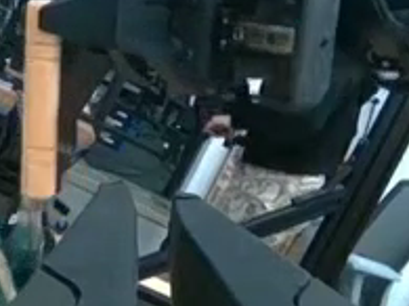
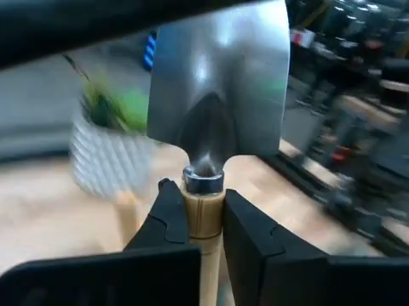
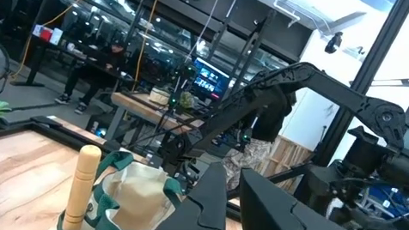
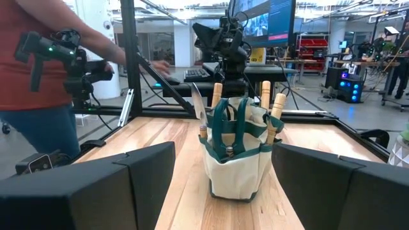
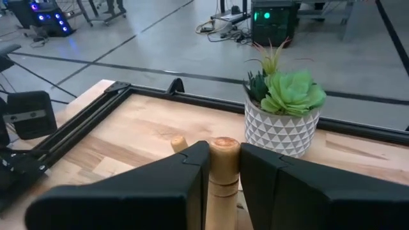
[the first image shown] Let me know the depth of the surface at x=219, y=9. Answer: The depth of the surface at x=219, y=9 is 0.325m.
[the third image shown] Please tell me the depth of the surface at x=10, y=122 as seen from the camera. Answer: The surface at x=10, y=122 has a depth from the camera of 0.691m.
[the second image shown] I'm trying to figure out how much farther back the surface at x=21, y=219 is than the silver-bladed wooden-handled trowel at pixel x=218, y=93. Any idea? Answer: Depth-wise, the surface at x=21, y=219 exceeds the silver-bladed wooden-handled trowel at pixel x=218, y=93 by 0.282m.
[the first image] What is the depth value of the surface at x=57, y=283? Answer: The surface at x=57, y=283 has a depth from the camera of 0.072m.
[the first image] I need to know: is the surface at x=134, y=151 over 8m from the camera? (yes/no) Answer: no
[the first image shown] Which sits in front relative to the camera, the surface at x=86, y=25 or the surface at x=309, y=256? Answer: Of the two, the surface at x=86, y=25 and the surface at x=309, y=256, the one nearest the camera is the surface at x=86, y=25.
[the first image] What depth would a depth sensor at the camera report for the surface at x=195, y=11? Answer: In camera coordinates, the surface at x=195, y=11 has a depth of 0.308m.
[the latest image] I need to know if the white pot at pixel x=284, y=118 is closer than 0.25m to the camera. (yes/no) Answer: no
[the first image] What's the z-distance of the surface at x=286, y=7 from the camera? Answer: The z-distance from the camera to the surface at x=286, y=7 is 0.298m.
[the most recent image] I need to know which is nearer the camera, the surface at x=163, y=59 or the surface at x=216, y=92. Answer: Comparing the surface at x=163, y=59 and the surface at x=216, y=92, the smaller distance from the camera belongs to the surface at x=216, y=92.
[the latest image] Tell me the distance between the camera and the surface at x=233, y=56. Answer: The distance between the camera and the surface at x=233, y=56 comes out to 2.580m.
